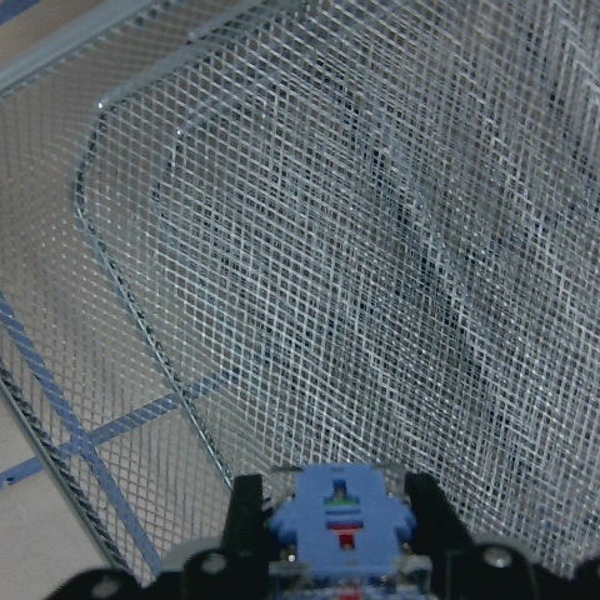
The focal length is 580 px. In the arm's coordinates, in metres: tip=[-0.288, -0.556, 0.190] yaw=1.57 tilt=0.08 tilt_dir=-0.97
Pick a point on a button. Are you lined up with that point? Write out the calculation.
Button: pixel (340, 524)
Where the gripper would land: (333, 368)
Gap right in the image ≈ 0.001 m
Gap up in the image ≈ 0.011 m, after correcting for the viewing angle (in raw pixels, the point is below the landing spot)
Image right, in the arm's axes = (cos(yaw), sin(yaw)) = (cos(1.57), sin(1.57)) = (0.001, 1.000)
Image up, in the arm's axes = (-sin(yaw), cos(yaw)) = (-1.000, 0.001)
Move = gap right × image right + gap up × image up = 0.001 × (0.001, 1.000) + 0.011 × (-1.000, 0.001) = (-0.011, 0.001) m
Goal = tip + move = (-0.288, -0.556) + (-0.011, 0.001) = (-0.299, -0.555) m
Length of the move = √((-0.011)² + 0.001²) = 0.011 m
Lined up (within 0.02 m)? 0.011 < 0.02, so yes
